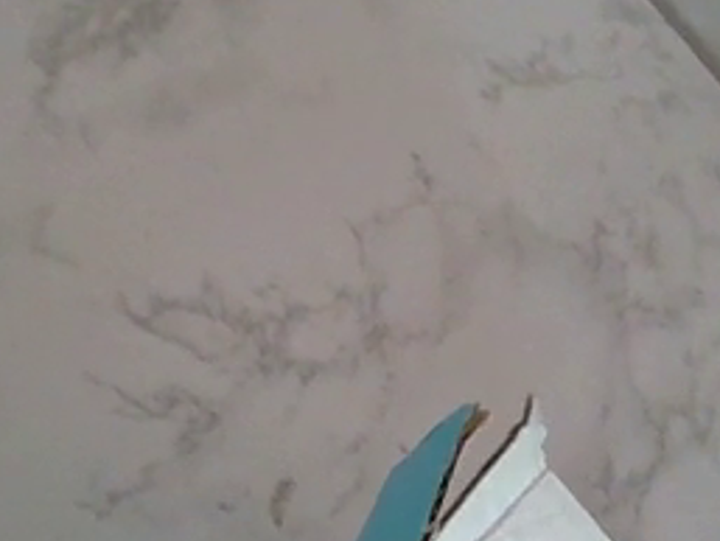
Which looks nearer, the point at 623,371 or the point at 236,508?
the point at 236,508

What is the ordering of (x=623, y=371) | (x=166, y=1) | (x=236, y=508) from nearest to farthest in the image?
(x=236, y=508)
(x=166, y=1)
(x=623, y=371)

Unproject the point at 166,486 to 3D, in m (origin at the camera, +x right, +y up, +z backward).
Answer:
(-0.045, -0.051, -0.253)

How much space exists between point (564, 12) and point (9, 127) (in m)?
0.31

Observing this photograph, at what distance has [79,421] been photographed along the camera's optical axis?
0.815ft

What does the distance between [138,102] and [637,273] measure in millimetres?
214

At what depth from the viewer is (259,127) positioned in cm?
34.6

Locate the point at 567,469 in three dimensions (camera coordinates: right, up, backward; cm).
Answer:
(6.6, -6.3, -34.5)

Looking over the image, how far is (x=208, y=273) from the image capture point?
0.982ft

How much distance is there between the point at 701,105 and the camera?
1.856 feet

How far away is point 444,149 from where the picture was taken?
40.2 cm

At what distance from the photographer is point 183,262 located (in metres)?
0.30

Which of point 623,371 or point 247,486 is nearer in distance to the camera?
point 247,486

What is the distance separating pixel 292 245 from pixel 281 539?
96 mm

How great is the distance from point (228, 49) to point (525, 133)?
0.14 metres

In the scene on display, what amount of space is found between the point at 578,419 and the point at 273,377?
0.12 m

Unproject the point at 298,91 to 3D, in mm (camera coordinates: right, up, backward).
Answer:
(-20, 58, -369)

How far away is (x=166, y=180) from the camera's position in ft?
1.01

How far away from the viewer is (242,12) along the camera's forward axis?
374mm

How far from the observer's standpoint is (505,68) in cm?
46.2

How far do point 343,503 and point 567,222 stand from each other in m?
0.18

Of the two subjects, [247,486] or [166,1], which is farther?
[166,1]

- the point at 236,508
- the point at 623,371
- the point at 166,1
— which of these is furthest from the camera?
the point at 623,371
